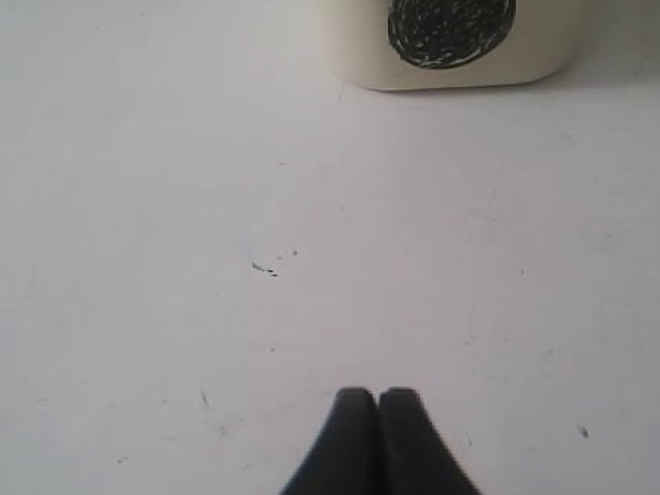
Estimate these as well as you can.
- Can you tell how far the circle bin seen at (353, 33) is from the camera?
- 40.1 centimeters
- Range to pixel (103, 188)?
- 37.9 centimeters
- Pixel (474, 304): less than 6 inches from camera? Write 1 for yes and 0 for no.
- 0
